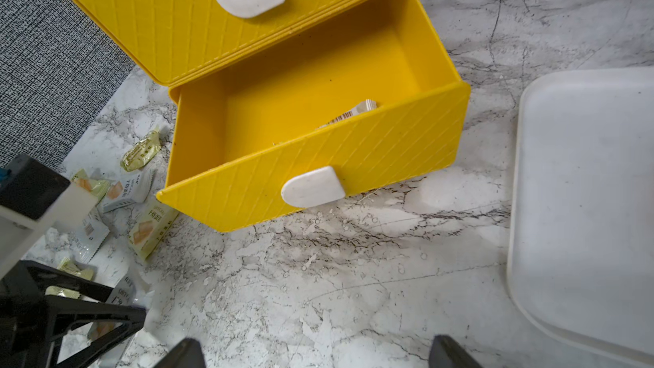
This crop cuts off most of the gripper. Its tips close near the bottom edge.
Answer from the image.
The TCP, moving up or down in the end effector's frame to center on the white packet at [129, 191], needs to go 82 millimeters down.
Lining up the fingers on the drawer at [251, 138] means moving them 62 millimeters to the left and 25 millimeters up.
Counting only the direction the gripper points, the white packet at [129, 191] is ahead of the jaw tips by 309 millimeters.
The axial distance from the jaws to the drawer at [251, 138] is 189 millimeters.
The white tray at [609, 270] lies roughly 227 millimeters from the fingertips.
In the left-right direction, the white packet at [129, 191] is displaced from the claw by 286 millimeters to the left.
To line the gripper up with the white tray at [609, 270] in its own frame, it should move 206 millimeters to the right and 36 millimeters down.
